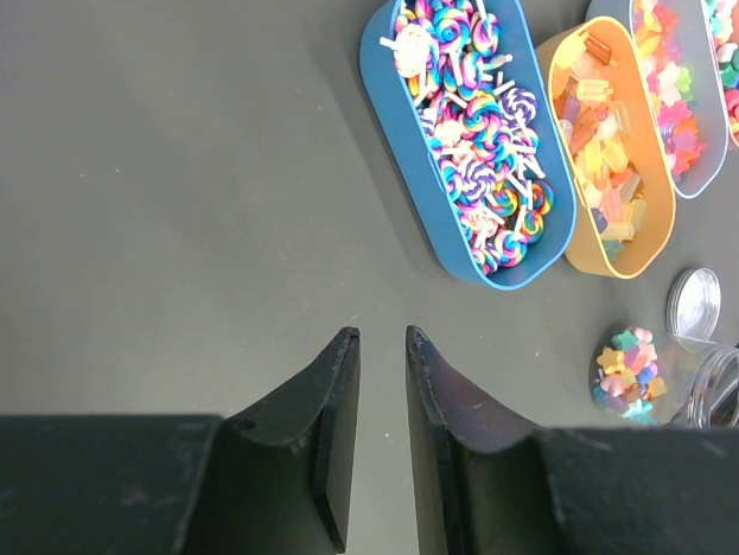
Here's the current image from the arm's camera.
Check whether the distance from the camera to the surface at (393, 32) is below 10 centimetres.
no

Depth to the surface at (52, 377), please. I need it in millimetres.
216 millimetres

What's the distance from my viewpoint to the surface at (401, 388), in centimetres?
31.4 centimetres

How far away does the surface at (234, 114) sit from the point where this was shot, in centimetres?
24.1 centimetres

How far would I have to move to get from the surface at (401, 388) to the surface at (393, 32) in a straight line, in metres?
0.215 metres

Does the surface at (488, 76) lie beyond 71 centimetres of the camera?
no

